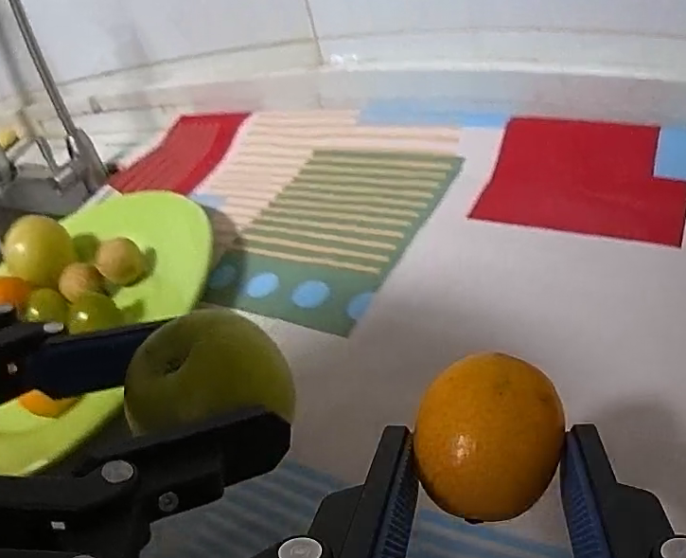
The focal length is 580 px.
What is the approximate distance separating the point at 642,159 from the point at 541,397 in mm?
211

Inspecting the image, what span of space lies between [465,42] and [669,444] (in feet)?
0.864

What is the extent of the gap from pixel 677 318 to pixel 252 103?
1.161 ft

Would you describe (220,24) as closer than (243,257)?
No

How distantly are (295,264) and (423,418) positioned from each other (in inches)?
7.52

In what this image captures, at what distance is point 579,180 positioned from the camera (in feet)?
0.900

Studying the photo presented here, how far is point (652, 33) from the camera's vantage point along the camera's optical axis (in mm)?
263

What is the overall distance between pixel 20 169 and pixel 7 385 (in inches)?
24.44

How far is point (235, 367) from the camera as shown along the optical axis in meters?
0.149

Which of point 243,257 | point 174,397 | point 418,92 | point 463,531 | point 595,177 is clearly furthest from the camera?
point 418,92

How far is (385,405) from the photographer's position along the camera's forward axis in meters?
0.217

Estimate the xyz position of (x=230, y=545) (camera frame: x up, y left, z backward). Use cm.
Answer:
(-9.2, 4.4, -19.0)

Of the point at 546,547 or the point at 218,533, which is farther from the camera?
the point at 218,533

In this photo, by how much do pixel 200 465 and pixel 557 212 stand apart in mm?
211

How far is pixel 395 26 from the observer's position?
0.352 metres

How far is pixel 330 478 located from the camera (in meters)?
0.199

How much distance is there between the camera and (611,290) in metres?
0.222

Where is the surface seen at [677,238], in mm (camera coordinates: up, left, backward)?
(19, -149, -231)

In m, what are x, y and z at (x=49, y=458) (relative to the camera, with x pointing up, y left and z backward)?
(-0.074, 0.131, -0.221)

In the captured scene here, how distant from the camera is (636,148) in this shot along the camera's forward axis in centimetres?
27.1

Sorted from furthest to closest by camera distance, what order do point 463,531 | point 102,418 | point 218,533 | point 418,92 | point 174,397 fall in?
point 418,92 → point 102,418 → point 218,533 → point 463,531 → point 174,397

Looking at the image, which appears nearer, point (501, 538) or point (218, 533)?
point (501, 538)

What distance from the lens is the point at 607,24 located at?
0.275m
